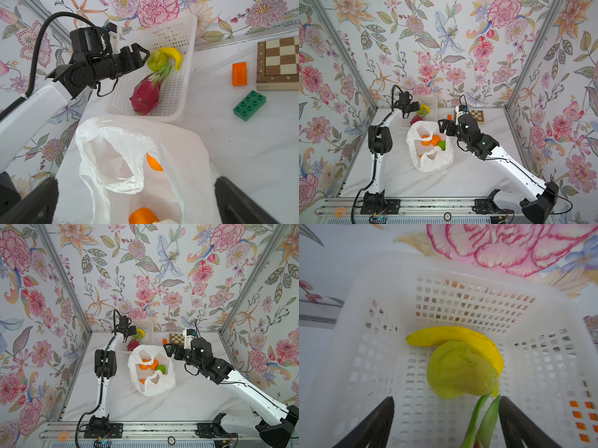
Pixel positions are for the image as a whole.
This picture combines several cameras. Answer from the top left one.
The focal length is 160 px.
To line up with the dragon fruit at 145,94, the gripper must shift right.
Along the gripper's pointing direction, the dragon fruit at 145,94 lies ahead of the fingertips by 37.4 cm.
